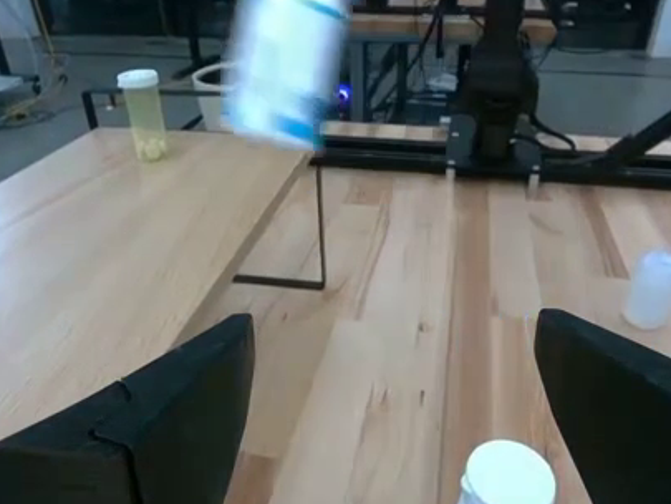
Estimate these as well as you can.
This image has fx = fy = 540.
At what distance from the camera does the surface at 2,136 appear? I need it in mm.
3362 mm
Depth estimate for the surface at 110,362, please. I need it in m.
0.216 m
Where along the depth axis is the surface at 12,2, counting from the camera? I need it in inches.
160.8 in
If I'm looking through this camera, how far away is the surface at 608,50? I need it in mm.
4976 mm
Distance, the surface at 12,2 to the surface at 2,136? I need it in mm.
1444 mm
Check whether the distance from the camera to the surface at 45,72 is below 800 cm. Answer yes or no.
Yes
